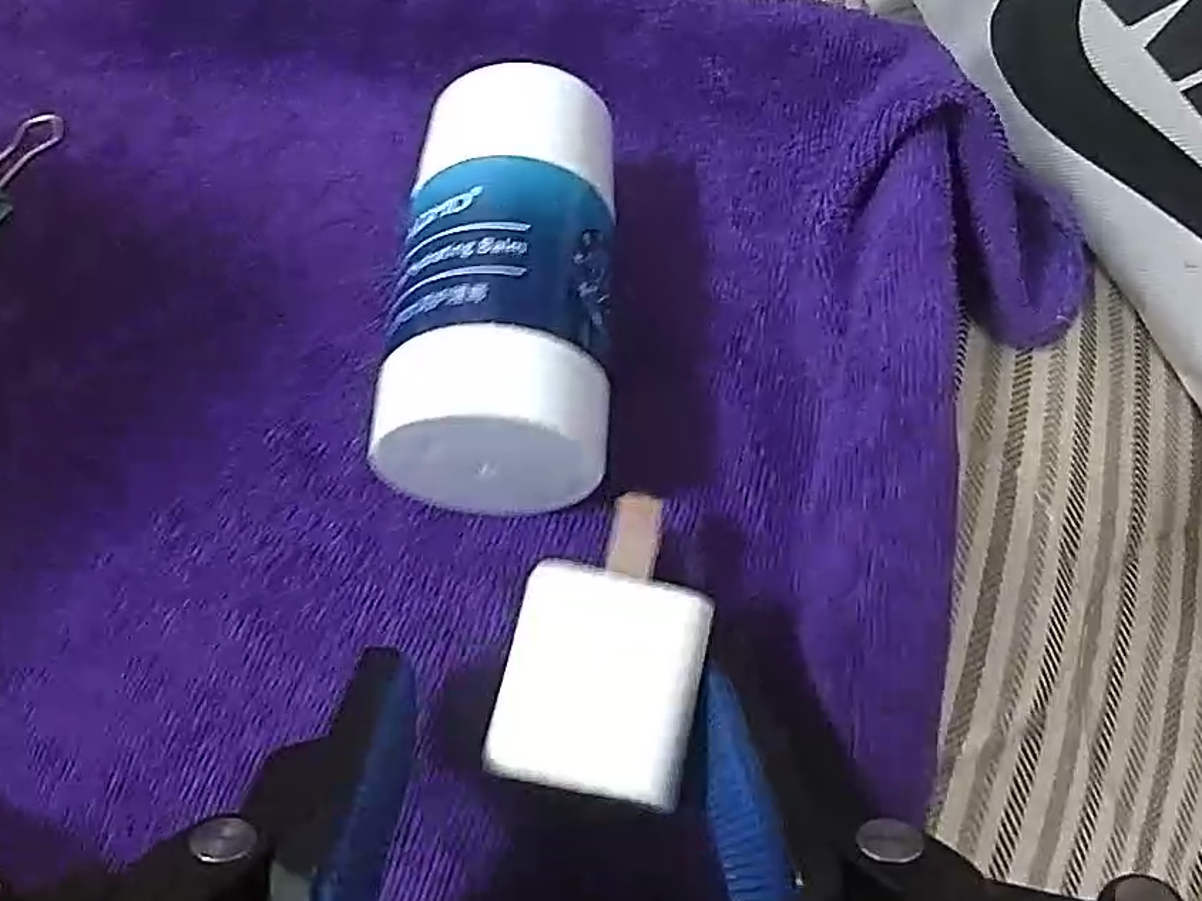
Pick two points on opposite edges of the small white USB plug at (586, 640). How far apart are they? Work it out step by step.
Real span ≈ 2.5 cm
Endpoints: (516, 625), (703, 667)
Span in the image = √((703 − 516)² + (667 − 625)²) = 192 px
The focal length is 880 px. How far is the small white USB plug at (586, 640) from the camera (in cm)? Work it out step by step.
Depth = focal length × real span ÷ span in the image = 880 × 2.5 ÷ 192 = 11.5 cm
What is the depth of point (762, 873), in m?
0.08
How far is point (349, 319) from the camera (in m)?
0.17
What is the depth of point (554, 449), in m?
0.12
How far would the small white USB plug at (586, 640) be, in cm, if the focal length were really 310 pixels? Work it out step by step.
Depth = focal length × real span ÷ span in the image = 310 × 2.5 ÷ 192 = 4.0 cm
